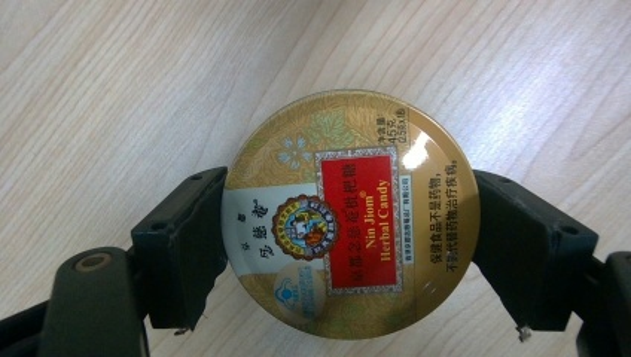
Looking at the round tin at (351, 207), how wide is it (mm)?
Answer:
Approx. 66 millimeters.
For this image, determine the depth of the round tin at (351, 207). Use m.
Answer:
Approx. 0.080 meters.
